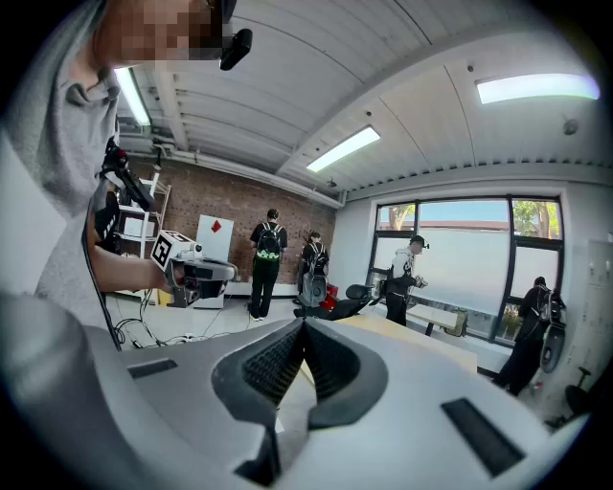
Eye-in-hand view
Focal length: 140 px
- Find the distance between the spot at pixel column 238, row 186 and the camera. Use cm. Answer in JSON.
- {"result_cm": 262.9}
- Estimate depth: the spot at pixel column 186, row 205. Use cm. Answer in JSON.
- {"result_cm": 216.1}
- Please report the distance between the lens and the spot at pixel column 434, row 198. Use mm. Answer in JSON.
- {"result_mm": 2096}
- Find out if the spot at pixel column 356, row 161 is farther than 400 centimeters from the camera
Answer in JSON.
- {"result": false}
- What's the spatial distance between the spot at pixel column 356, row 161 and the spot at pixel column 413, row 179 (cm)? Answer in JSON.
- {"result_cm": 110.6}
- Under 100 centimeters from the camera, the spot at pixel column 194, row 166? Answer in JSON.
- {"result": false}
